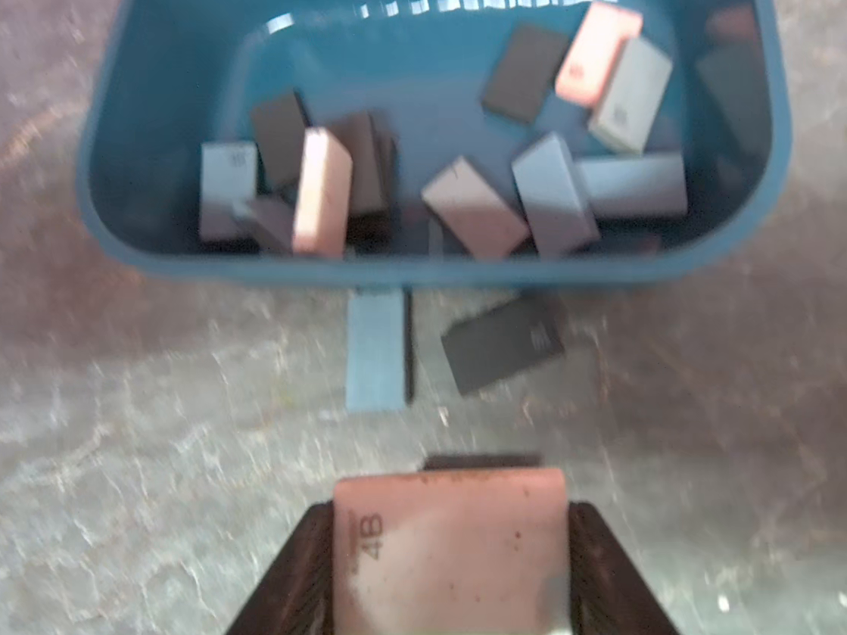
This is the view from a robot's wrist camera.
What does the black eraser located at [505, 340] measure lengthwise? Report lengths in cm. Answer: 4.4
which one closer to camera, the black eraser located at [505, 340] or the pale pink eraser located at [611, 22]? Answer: black eraser
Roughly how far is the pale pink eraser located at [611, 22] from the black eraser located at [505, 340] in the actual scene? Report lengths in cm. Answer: 14.6
